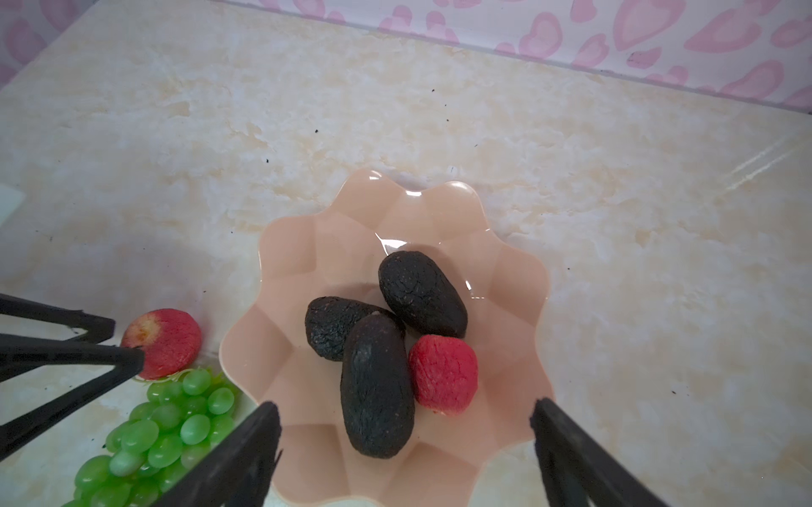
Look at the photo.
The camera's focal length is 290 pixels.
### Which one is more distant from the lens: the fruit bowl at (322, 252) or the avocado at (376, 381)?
Farther: the fruit bowl

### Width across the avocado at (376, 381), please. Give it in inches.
2 inches or so.

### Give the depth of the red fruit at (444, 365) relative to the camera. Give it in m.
About 0.20 metres from the camera.

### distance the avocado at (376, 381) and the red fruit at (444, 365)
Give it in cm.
My estimate is 5 centimetres.

